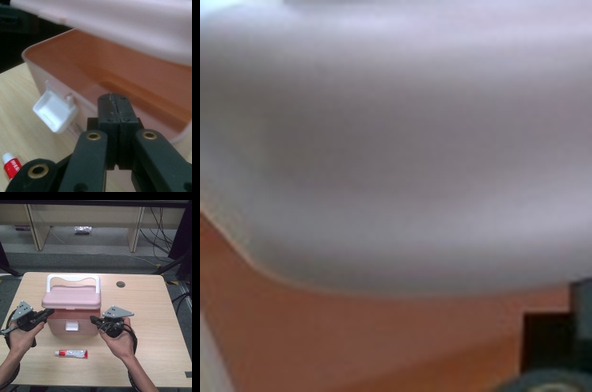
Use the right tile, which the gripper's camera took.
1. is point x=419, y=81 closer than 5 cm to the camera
no
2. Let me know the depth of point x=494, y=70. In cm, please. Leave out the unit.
7.9
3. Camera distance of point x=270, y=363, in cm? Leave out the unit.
26.5
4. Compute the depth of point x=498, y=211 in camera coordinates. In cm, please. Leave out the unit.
8.1
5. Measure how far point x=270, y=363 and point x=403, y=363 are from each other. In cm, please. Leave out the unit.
5.0
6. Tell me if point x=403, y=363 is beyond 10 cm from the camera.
yes
